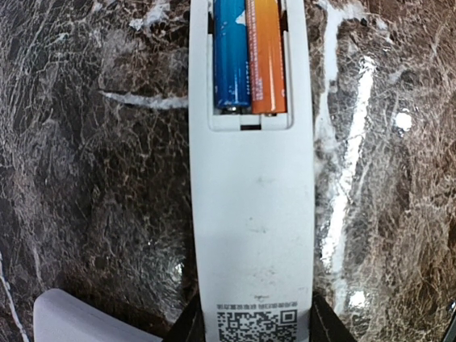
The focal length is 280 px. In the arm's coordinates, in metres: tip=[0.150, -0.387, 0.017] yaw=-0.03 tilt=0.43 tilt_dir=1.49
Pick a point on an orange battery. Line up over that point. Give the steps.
Orange battery: pixel (262, 13)
Spot straight below the gripper: (258, 305)
Gap right in the picture ~ 0.002 m
Gap up in the picture ~ 0.097 m
Picture right, in the arm's axes = (cos(yaw), sin(yaw)) = (cos(-0.03), sin(-0.03)) = (1.000, -0.030)
Picture up, in the arm's axes = (-sin(yaw), cos(yaw)) = (0.030, 1.000)
Move = gap right * picture right + gap up * picture up = 0.002 * (1.000, -0.030) + 0.097 * (0.030, 1.000) = (0.005, 0.097) m
New position = tip + move = (0.150, -0.387) + (0.005, 0.097) = (0.155, -0.290) m
Distance to move = sqrt(0.005**2 + 0.097**2) = 0.097 m
Already lined up (within 0.02 m)? 0.097 >= 0.02, so no
